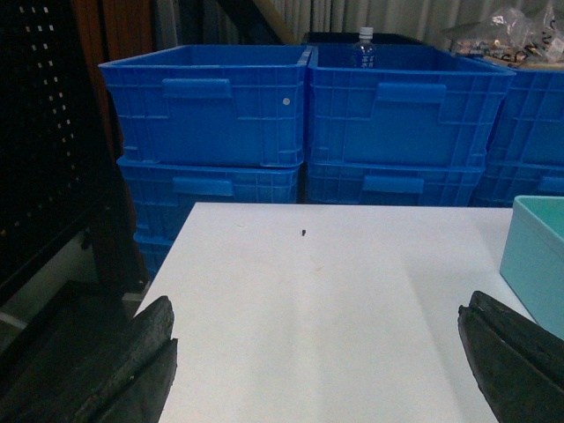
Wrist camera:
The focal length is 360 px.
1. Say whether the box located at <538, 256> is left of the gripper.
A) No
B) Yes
A)
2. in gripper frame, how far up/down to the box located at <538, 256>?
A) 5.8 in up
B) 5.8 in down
B)
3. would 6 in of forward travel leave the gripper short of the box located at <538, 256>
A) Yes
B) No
A)
